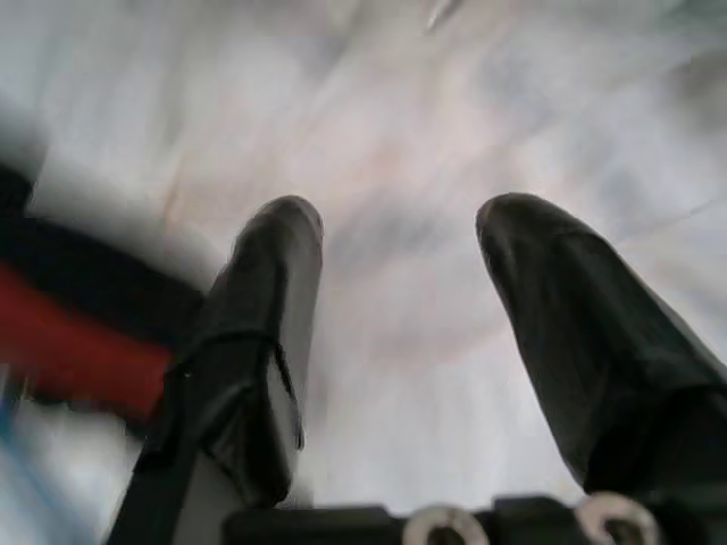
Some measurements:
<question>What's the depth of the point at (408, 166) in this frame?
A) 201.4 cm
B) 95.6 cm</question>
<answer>B</answer>
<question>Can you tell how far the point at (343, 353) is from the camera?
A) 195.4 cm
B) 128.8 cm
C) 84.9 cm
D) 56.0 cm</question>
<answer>C</answer>
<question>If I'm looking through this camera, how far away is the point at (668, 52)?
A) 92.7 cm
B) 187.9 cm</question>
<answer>A</answer>
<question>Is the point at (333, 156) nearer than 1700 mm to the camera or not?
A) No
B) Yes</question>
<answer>B</answer>
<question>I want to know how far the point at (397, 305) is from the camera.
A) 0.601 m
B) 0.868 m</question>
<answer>B</answer>
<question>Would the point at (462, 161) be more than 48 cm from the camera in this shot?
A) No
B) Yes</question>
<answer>B</answer>
